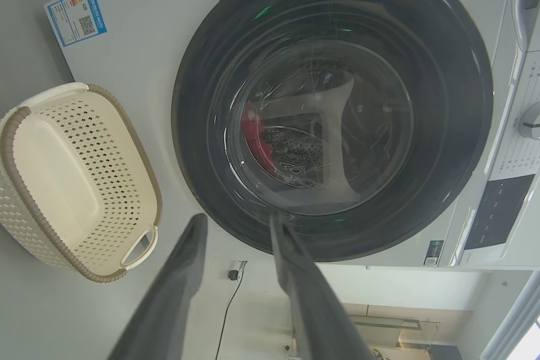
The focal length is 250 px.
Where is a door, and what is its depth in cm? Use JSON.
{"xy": [446, 151], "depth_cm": 32.7}
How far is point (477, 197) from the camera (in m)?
0.365
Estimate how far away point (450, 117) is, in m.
0.316
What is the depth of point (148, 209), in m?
0.467
